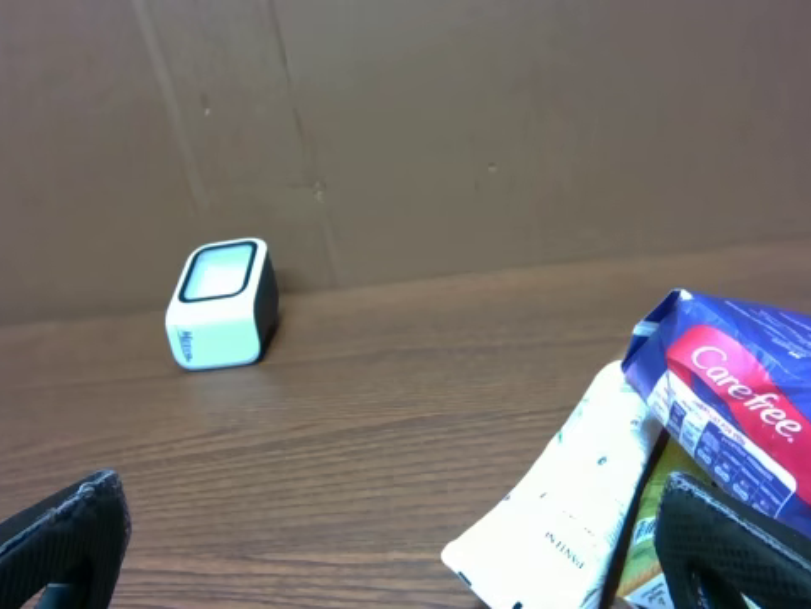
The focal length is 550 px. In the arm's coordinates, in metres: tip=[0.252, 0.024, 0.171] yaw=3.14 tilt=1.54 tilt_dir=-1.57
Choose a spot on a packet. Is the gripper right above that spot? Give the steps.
Packet: pixel (789, 398)
Going straight down, the gripper lands: below the image
Offset right in the image ≈ 0.139 m
Offset up in the image ≈ 0.097 m
Image right, in the arm's axes = (cos(yaw), sin(yaw)) = (cos(3.14), sin(3.14)) = (-1.000, 0.002)
Image up, in the arm's axes = (-sin(yaw), cos(yaw)) = (-0.002, -1.000)
Move = offset right * image right + offset up * image up = 0.139 * (-1.000, 0.002) + 0.097 * (-0.002, -1.000) = (-0.139, -0.097) m
Goal = tip + move = (0.252, 0.024) + (-0.139, -0.097) = (0.113, -0.073) m
Distance to move = sqrt((-0.139)^2 + (-0.097)^2) = 0.169 m
Lined up (within 0.02 m)? 0.169 >= 0.02, so no
